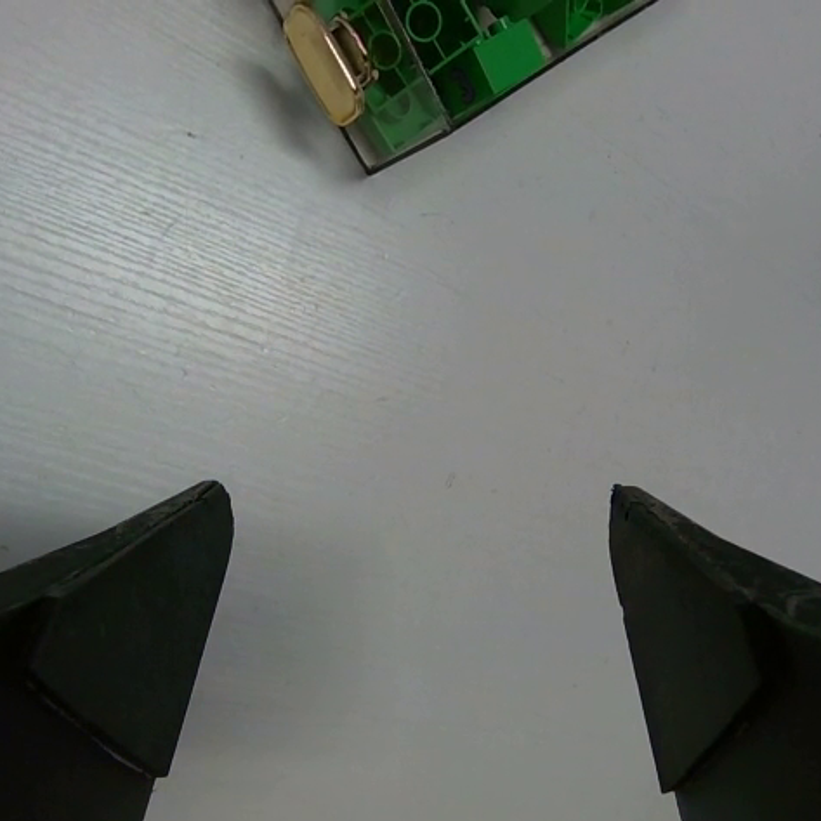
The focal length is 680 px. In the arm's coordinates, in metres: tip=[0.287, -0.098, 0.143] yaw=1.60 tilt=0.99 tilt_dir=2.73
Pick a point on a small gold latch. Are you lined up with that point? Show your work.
Small gold latch: at (328, 51)
Going straight down, the gripper lands at: (241, 459)
Gap right in the image ≈ 0.015 m
Gap up in the image ≈ 0.137 m
Image right, in the arm's axes = (cos(yaw), sin(yaw)) = (cos(1.60), sin(1.60)) = (-0.029, 1.000)
Image up, in the arm's axes = (-sin(yaw), cos(yaw)) = (-1.000, -0.029)
Move = gap right · image right + gap up · image up = 0.015 · (-0.029, 1.000) + 0.137 · (-1.000, -0.029) = (-0.137, 0.011) m
Target = tip + move = (0.287, -0.098) + (-0.137, 0.011) = (0.150, -0.087) m
Distance to move = √((-0.137)² + 0.011²) = 0.137 m
Lined up (within 0.02 m)? 0.137 ≥ 0.02, so no
